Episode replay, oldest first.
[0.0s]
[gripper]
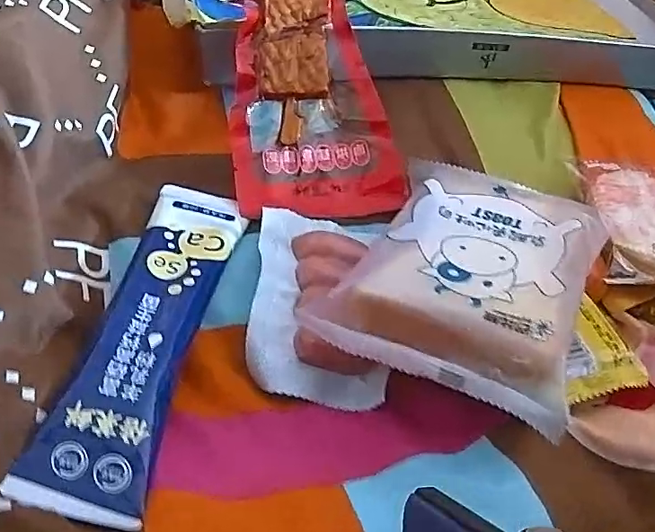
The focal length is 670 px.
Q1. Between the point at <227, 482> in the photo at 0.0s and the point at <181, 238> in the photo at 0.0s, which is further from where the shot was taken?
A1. point at <181, 238> in the photo at 0.0s

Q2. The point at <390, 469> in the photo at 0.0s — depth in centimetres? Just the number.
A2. 23.4

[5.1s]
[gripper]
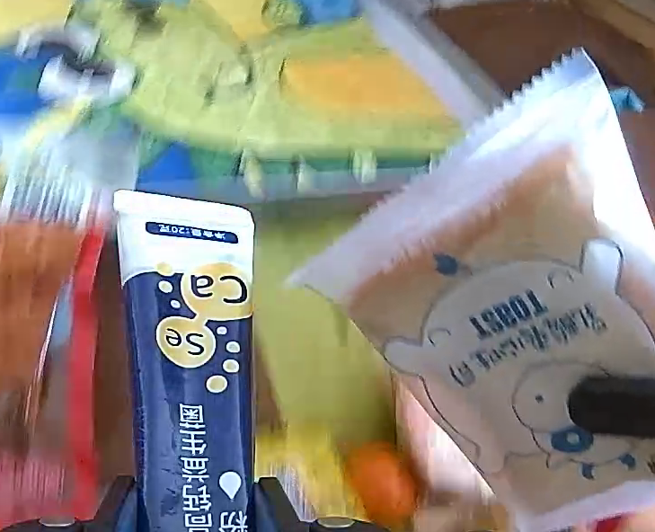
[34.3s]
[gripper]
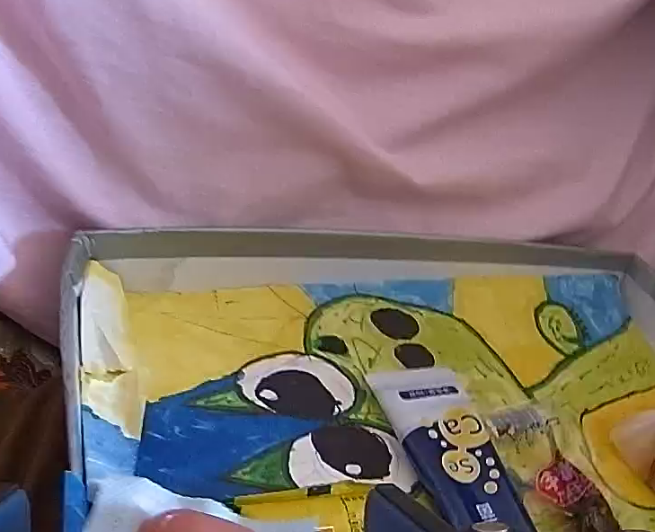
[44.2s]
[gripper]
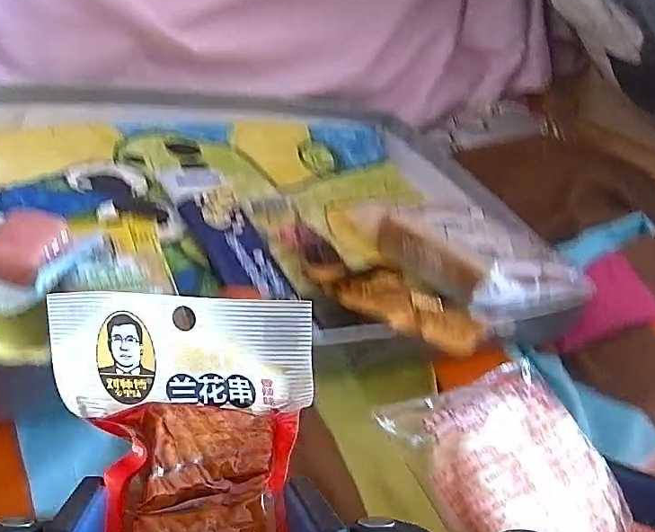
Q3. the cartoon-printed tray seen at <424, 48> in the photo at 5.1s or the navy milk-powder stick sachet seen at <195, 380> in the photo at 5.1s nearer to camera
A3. navy milk-powder stick sachet

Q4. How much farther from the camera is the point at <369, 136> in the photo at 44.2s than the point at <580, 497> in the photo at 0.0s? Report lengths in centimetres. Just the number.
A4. 33.2

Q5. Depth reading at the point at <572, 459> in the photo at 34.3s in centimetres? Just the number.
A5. 28.8

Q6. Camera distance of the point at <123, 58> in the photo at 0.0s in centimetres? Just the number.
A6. 33.5

